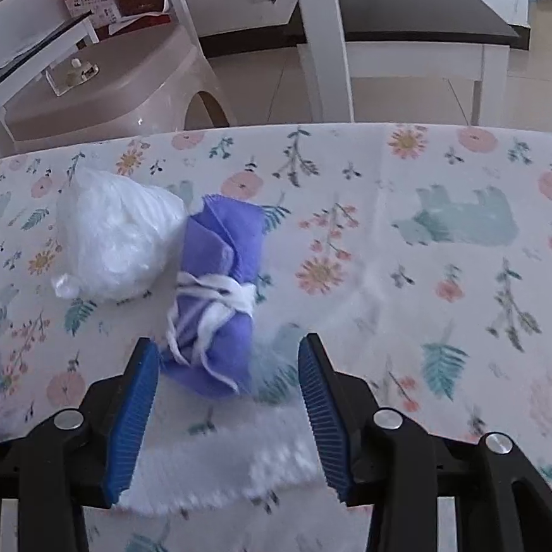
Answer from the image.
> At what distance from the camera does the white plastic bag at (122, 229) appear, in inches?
6.5 in
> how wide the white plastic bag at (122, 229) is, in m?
0.056 m
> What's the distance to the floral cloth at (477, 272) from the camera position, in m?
0.147 m
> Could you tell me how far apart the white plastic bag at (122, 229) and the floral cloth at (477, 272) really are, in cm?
15.8 cm
